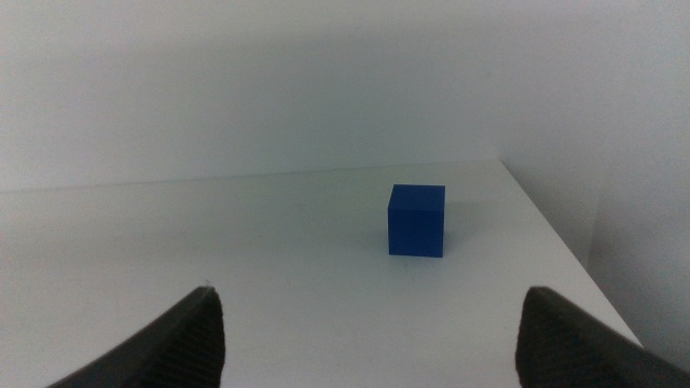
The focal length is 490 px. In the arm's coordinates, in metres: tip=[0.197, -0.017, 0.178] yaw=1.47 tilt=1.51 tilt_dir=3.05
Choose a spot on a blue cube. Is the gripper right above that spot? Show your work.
Blue cube: at (417, 220)
Where the gripper would land: below the picture
Gap right in the picture: about 0.051 m
Gap up in the picture: about 0.301 m
Picture right, in the arm's axes = (cos(yaw), sin(yaw)) = (cos(1.47), sin(1.47)) = (0.101, 0.995)
Picture up, in the arm's axes = (-sin(yaw), cos(yaw)) = (-0.995, 0.101)
Move = gap right * picture right + gap up * picture up = 0.051 * (0.101, 0.995) + 0.301 * (-0.995, 0.101) = (-0.294, 0.081) m
New position = tip + move = (0.197, -0.017) + (-0.294, 0.081) = (-0.097, 0.064) m
Length of the move = sqrt((-0.294)^2 + 0.081^2) = 0.305 m
Lined up (within 0.02 m)? 0.305 >= 0.02, so no
